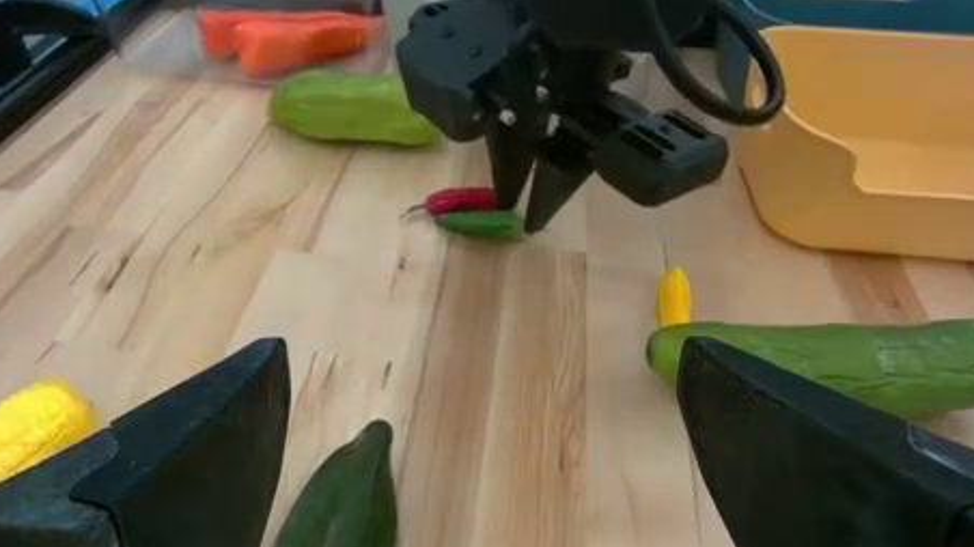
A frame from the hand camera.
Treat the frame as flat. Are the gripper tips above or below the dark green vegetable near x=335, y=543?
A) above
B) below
A) above
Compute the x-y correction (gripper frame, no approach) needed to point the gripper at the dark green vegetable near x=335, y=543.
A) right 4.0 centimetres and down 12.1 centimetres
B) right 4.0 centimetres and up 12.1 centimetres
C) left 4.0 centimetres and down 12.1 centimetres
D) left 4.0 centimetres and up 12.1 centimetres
C) left 4.0 centimetres and down 12.1 centimetres
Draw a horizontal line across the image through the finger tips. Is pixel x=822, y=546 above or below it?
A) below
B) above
A) below
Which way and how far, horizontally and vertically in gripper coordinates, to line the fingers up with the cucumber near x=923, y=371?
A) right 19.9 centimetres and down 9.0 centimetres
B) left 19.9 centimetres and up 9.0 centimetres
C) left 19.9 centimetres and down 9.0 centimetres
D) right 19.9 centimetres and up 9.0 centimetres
A) right 19.9 centimetres and down 9.0 centimetres
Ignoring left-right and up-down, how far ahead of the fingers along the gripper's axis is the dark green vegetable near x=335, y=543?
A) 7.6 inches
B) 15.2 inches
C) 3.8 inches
C) 3.8 inches
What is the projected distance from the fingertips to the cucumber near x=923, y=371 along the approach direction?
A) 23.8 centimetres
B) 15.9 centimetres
B) 15.9 centimetres
